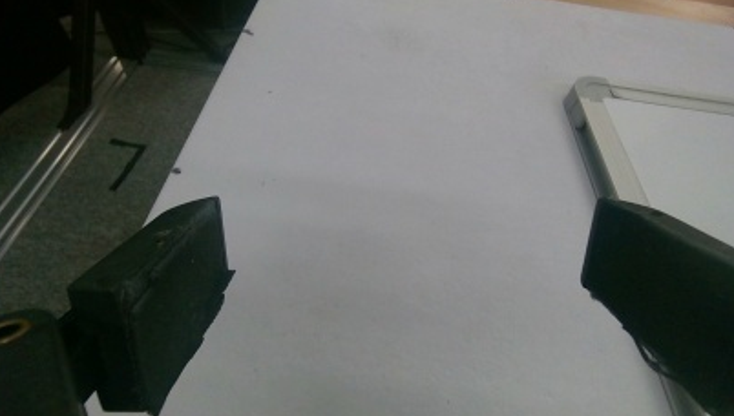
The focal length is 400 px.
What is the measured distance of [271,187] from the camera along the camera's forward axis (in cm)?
18.6

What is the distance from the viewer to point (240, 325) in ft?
0.482

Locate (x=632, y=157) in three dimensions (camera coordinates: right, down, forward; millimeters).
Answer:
(145, -27, 217)

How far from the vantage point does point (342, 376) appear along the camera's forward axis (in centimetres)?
14.1

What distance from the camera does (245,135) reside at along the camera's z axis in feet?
0.668

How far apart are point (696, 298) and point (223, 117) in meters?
0.204

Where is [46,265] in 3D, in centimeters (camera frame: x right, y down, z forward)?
(-67.5, 12.1, 82.2)

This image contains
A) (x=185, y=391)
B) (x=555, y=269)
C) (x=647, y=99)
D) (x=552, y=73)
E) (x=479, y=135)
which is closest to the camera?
(x=185, y=391)

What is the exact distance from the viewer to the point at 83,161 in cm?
98.8

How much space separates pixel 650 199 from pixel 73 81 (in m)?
1.268

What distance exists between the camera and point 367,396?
0.138 metres

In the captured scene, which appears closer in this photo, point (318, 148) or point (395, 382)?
point (395, 382)

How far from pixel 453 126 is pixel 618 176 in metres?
0.089

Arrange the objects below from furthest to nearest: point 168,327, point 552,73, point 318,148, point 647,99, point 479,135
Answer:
point 552,73, point 647,99, point 479,135, point 318,148, point 168,327

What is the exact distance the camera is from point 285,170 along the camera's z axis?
19.4cm

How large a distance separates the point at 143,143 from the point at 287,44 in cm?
96.7

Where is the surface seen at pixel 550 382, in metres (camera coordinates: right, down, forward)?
(0.069, 0.066, 0.149)

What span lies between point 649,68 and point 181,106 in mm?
1154

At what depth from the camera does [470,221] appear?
189mm

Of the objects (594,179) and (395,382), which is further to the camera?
(594,179)

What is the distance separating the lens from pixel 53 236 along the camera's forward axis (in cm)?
86.1

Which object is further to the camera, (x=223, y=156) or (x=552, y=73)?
(x=552, y=73)
